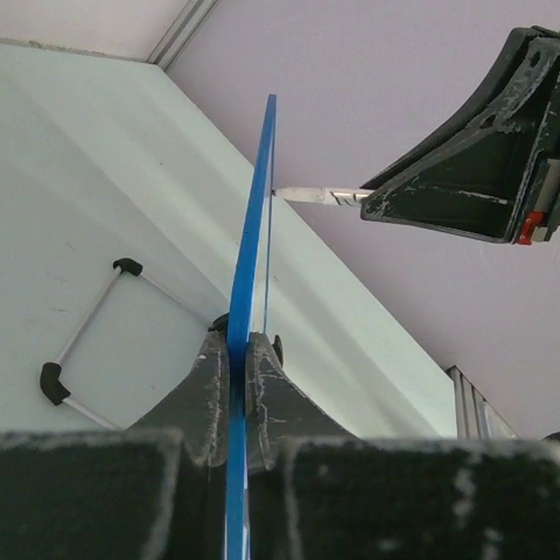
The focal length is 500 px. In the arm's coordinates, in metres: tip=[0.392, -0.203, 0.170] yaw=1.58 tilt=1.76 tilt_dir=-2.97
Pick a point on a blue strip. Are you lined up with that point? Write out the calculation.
Blue strip: at (238, 335)
Spot straight below the gripper: (7, 555)
Offset right in the picture ≈ -0.010 m (measured in the arm's xy plane; from this camera angle, the point appears right of the landing spot)
Offset up in the picture ≈ -0.013 m (measured in the arm's xy plane; from this camera angle, the point appears above the landing spot)
Picture right, in the arm's axes = (cos(yaw), sin(yaw)) = (cos(1.58), sin(1.58)) = (-0.009, 1.000)
Picture up, in the arm's axes = (-sin(yaw), cos(yaw)) = (-1.000, -0.009)
Move = offset right × picture right + offset up × picture up = -0.010 × (-0.009, 1.000) + (-0.013) × (-1.000, -0.009) = (0.013, -0.010) m
New position = tip + move = (0.392, -0.203) + (0.013, -0.010) = (0.405, -0.213) m
Length of the move = √(0.013² + (-0.010)²) = 0.016 m
Lined up (within 0.02 m)? 0.016 < 0.02, so yes
